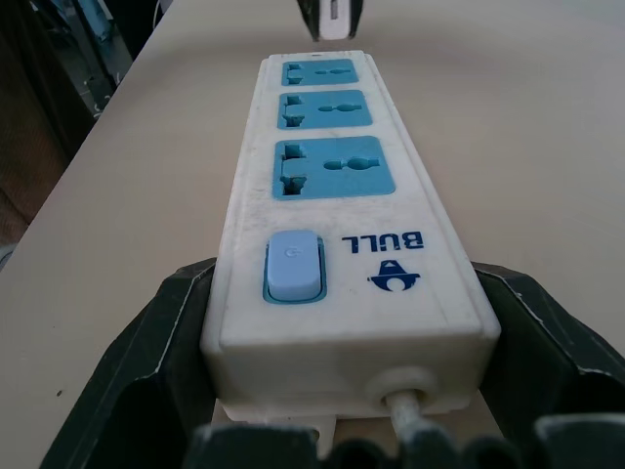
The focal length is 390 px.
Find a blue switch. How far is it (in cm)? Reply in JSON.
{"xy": [294, 263], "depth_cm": 7.7}
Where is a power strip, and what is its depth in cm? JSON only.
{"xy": [348, 298], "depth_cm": 7.3}
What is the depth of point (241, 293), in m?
0.075
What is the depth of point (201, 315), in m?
0.074
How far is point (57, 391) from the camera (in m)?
0.108
